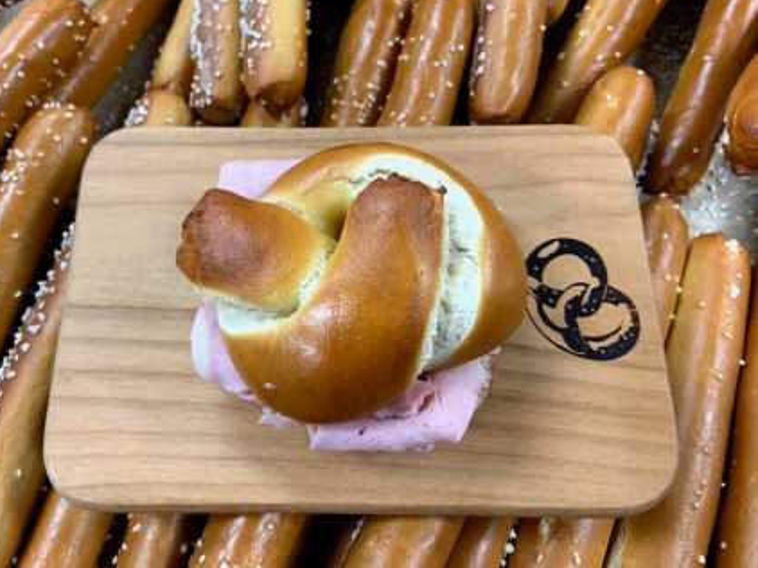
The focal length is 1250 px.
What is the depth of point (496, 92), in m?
0.494
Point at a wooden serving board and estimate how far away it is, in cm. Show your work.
Position in the image: (250, 462)
Opposite edges: (61, 344), (660, 349)
Span in pixels = sqrt((660 - 61)^2 + (349 - 344)^2) = 599 px
Physical span: about 21.0 cm
Depth = focal length * physical span / span in pixels = 1250 * 21.0 / 599 = 43.8 cm
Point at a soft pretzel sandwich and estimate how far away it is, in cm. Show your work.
Position in the image: (354, 277)
Opposite edges: (203, 292), (520, 259)
Span in pixels = sqrt((520 - 203)^2 + (292 - 259)^2) = 319 px
Physical span: about 10.1 cm
Depth = focal length * physical span / span in pixels = 1250 * 10.1 / 319 = 39.6 cm
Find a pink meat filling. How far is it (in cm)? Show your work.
Position in the image: (367, 434)
Opposite edges: (220, 186), (457, 441)
Span in pixels = sqrt((457 - 220)^2 + (441 - 186)^2) = 348 px
Physical span: about 11.6 cm
Depth = focal length * physical span / span in pixels = 1250 * 11.6 / 348 = 41.7 cm
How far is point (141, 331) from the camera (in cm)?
45.3
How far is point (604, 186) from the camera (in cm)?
47.9
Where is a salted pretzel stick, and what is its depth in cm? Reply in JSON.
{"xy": [431, 60], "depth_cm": 49.9}
